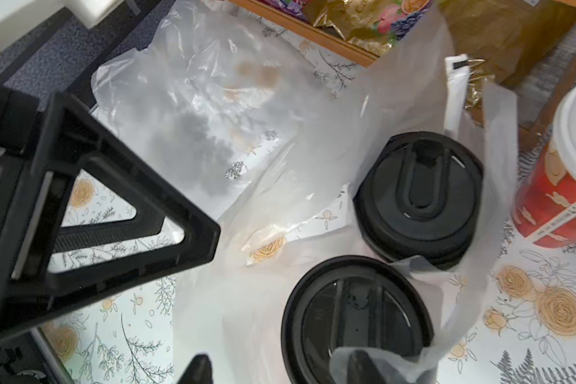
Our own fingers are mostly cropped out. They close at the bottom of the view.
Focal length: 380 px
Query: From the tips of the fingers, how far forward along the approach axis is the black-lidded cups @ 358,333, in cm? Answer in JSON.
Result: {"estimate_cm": 8.7}
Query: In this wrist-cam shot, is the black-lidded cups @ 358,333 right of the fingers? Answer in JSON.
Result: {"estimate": true}
